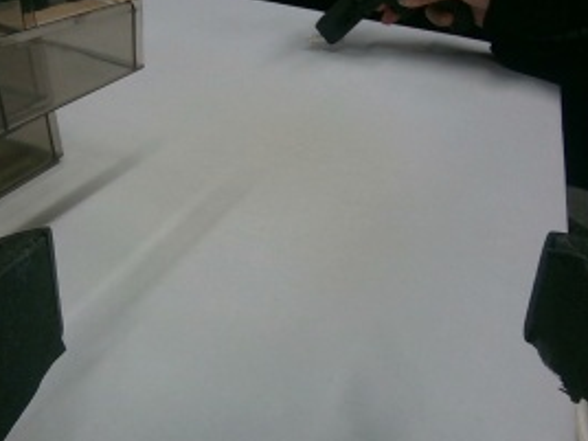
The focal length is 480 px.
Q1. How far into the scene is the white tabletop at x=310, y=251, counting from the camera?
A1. ~9.2 in.

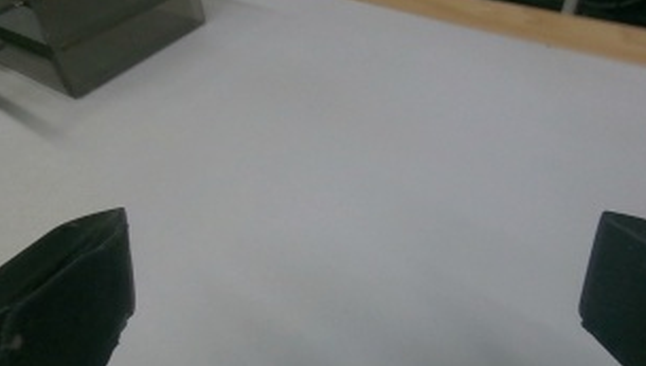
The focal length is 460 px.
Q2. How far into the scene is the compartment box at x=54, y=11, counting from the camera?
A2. ~11.5 in.

